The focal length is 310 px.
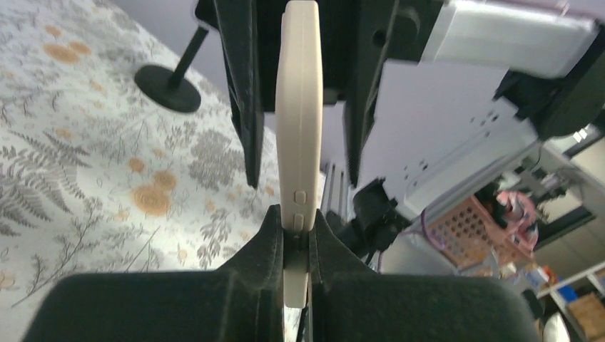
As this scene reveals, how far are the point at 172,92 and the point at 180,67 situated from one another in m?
0.044

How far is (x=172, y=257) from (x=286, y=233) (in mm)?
272

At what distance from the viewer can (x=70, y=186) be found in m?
0.310

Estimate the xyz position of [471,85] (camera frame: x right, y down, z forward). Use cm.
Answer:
(37.4, -20.0, 68.2)

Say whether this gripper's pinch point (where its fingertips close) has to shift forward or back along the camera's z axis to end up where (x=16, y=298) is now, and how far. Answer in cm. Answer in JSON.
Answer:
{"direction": "forward", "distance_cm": 7.8}

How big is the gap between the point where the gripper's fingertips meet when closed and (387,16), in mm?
114

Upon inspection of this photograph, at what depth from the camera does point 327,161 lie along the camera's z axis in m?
0.817

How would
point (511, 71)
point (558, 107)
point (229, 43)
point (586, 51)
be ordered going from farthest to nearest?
point (511, 71), point (558, 107), point (586, 51), point (229, 43)

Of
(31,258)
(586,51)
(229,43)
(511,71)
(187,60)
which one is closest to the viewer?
(229,43)

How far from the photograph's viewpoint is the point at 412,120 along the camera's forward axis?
0.739 metres

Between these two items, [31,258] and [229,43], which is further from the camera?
[31,258]

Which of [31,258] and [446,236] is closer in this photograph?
[31,258]

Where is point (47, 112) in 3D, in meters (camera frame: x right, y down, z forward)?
(-0.296, -0.071, 0.350)

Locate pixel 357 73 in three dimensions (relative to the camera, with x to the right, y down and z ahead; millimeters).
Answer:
(29, -55, 165)

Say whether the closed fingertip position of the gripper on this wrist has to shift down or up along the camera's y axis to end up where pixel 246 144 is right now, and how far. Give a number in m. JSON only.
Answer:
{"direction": "up", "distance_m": 0.034}

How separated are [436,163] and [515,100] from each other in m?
0.120

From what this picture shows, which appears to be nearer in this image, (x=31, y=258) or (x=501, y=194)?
(x=31, y=258)

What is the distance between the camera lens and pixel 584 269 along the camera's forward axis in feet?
10.975

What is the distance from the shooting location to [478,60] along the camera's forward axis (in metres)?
0.306

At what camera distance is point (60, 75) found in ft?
1.308

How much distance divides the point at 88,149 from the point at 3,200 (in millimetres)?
104

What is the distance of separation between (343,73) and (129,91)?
0.402 metres

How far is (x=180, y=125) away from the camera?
497 mm

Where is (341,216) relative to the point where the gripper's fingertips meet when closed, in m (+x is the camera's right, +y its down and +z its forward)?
(0.079, 0.070, 0.487)

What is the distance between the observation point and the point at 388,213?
441 mm

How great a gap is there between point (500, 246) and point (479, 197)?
5.58 inches

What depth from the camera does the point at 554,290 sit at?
10.625ft
